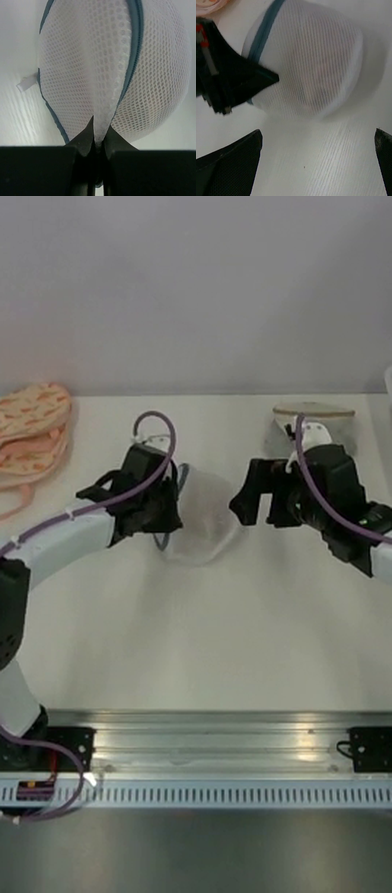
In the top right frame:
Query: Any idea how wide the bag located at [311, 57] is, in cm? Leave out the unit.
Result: 16.4
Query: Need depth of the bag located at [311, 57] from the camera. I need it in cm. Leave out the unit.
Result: 25.8
